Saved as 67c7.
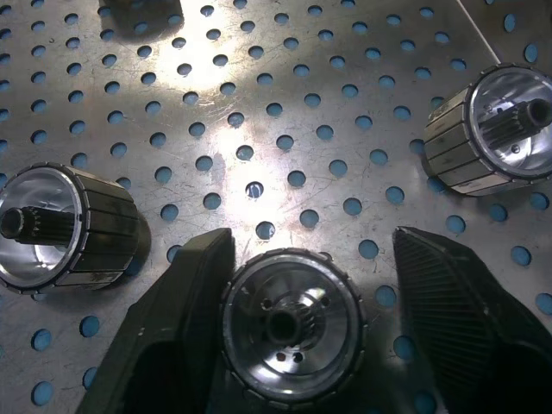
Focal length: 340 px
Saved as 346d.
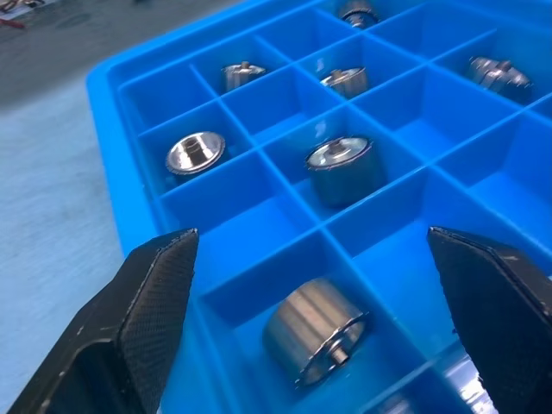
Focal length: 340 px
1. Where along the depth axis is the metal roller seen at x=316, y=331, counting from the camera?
Maybe 11.0 centimeters.
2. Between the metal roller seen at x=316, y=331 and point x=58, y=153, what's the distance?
29.1 centimeters or so.
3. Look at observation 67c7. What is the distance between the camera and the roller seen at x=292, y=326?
I'd estimate 8.6 centimeters.
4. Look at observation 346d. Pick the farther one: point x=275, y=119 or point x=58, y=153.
Point x=58, y=153, I'd say.
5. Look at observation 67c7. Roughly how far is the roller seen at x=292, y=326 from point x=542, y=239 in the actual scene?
I get 8.9 centimeters.
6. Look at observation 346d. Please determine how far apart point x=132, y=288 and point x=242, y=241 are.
Looks like 10.6 centimeters.
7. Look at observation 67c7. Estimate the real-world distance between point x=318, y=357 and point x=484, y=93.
That's roughly 9.2 centimeters.
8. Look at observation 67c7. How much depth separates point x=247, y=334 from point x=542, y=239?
2.2 centimeters, approximately.
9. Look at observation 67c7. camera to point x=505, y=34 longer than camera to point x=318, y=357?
Yep
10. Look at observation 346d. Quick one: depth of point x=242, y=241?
I'd estimate 17.2 centimeters.
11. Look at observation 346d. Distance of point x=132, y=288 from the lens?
Approximately 6.6 centimeters.
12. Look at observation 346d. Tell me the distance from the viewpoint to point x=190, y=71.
That's 22.9 centimeters.
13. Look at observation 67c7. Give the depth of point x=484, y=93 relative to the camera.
I'd estimate 10.2 centimeters.
